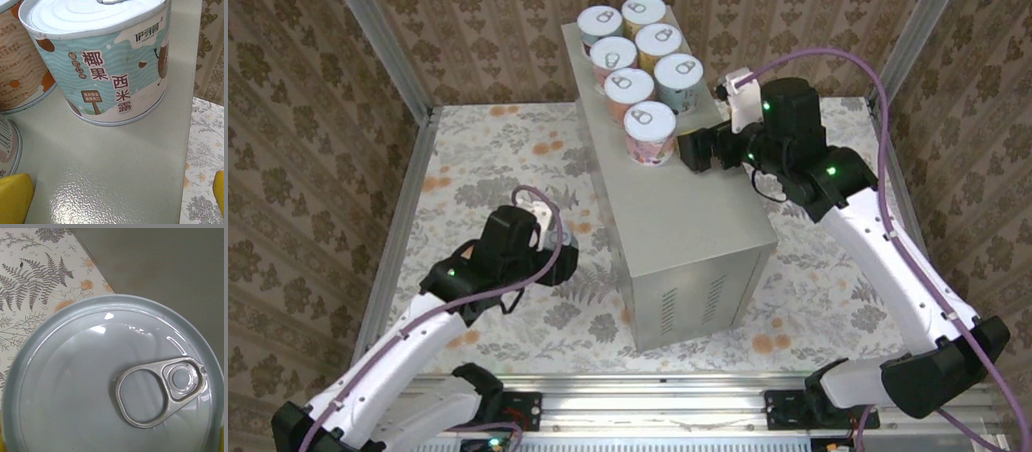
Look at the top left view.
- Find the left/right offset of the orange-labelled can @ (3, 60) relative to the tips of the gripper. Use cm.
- 6.8 centimeters to the left
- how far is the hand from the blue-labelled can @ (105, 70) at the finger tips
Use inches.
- approx. 2.2 inches
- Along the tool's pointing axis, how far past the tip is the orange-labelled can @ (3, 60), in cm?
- approx. 3.7 centimeters
